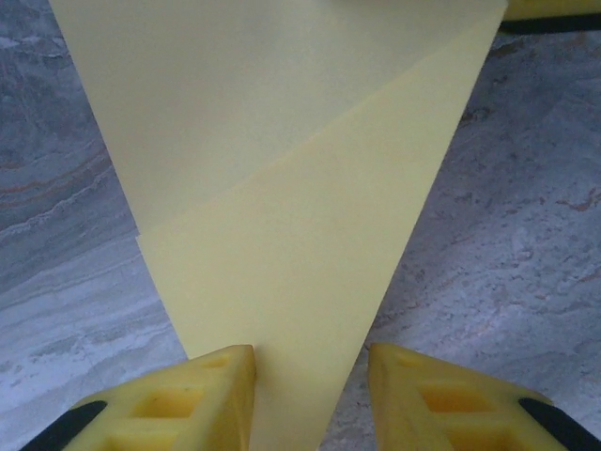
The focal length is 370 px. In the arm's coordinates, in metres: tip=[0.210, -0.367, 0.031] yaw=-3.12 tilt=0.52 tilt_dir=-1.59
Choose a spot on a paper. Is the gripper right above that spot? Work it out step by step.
Paper: pixel (282, 234)
Where the gripper would land: (310, 362)
Error right in the picture: about -0.007 m
Error up in the picture: about 0.033 m
Picture right, in the arm's axes = (cos(yaw), sin(yaw)) = (cos(-3.12), sin(-3.12)) = (-1.000, -0.022)
Picture up, in the arm's axes = (-sin(yaw), cos(yaw)) = (0.022, -1.000)
Move = error right * picture right + error up * picture up = -0.007 * (-1.000, -0.022) + 0.033 * (0.022, -1.000) = (0.008, -0.033) m
Goal = tip + move = (0.210, -0.367) + (0.008, -0.033) = (0.218, -0.400) m
Distance to move = sqrt(0.008^2 + (-0.033)^2) = 0.034 m
Lined up (within 0.02 m)? 0.034 >= 0.02, so no
